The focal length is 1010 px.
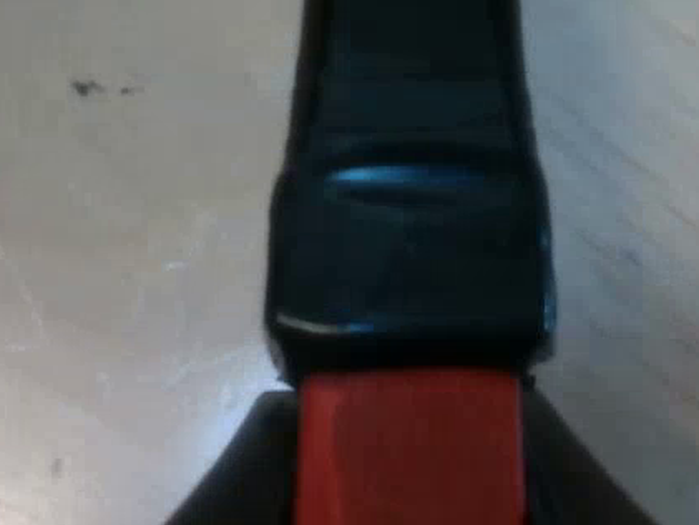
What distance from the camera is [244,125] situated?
0.17 m

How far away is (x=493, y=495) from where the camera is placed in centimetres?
8.6

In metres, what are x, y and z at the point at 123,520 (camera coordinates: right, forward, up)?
(-0.034, 0.156, -0.039)

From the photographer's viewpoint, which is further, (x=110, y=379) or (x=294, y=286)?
(x=110, y=379)

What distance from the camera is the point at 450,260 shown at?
8.9 centimetres

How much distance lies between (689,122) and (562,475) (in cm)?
9.9

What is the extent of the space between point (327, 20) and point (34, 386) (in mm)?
89

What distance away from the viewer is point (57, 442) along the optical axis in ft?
0.52

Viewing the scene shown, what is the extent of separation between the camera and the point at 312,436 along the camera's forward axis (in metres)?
0.09

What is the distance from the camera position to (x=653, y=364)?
160 mm

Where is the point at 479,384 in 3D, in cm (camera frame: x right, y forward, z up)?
(1.1, 8.8, -1.1)

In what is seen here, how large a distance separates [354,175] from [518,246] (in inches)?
0.63

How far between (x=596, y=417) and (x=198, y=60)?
0.09m

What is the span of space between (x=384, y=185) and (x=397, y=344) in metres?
0.01

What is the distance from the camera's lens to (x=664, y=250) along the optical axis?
0.16 metres

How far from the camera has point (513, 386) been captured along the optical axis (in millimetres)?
88

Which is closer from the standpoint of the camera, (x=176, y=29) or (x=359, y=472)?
(x=359, y=472)

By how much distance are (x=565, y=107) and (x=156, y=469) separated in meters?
0.09

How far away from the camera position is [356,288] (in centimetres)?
8.8

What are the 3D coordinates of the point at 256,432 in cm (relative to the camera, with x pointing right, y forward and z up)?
(-0.9, 9.8, -1.6)

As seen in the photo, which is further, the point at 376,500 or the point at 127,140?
the point at 127,140
